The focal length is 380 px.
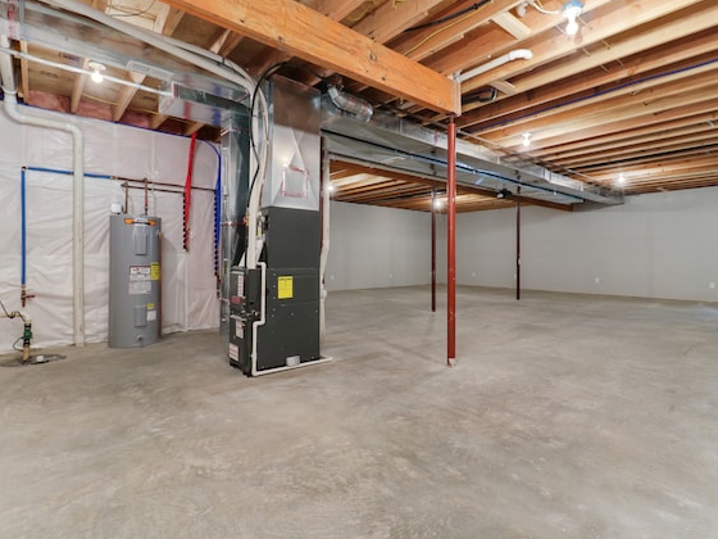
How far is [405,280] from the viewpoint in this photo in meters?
12.5

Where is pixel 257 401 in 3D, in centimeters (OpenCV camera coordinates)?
(-69, 91, 265)

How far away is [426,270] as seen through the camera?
1316 centimetres

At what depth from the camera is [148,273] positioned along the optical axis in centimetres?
425

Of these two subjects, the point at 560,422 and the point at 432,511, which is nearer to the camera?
the point at 432,511

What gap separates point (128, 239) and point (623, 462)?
4.57 m

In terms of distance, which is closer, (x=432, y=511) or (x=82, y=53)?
(x=432, y=511)

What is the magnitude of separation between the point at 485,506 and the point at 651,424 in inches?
56.6

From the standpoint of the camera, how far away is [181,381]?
306 cm

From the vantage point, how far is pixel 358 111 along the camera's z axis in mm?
3480

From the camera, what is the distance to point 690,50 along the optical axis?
2773 mm

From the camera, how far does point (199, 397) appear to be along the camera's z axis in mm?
2732

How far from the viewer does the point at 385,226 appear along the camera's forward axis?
11.8 m

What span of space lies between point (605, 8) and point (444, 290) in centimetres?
882

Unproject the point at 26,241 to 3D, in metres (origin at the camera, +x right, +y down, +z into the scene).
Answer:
(-3.36, -0.28, 4.02)

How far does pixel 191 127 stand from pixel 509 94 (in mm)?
3838

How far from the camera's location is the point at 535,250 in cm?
1089

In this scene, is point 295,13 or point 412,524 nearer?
point 412,524

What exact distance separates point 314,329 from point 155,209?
110 inches

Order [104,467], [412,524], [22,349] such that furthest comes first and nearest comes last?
[22,349] → [104,467] → [412,524]

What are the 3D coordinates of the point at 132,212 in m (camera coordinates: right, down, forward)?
(-2.67, -0.68, 4.64)

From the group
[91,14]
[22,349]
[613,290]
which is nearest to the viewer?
[91,14]

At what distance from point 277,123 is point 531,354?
3.27 meters
